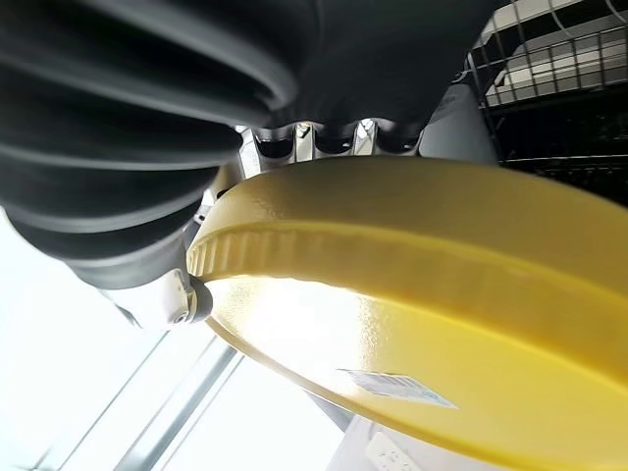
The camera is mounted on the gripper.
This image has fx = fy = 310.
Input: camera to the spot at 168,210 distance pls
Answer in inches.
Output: approximately 2.5 in
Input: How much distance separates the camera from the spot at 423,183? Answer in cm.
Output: approximately 7.3 cm
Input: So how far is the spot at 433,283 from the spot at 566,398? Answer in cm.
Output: approximately 8.8 cm
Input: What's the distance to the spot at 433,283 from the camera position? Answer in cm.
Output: approximately 6.3 cm
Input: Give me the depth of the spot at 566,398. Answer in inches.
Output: approximately 4.1 in
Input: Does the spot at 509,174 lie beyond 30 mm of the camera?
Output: yes
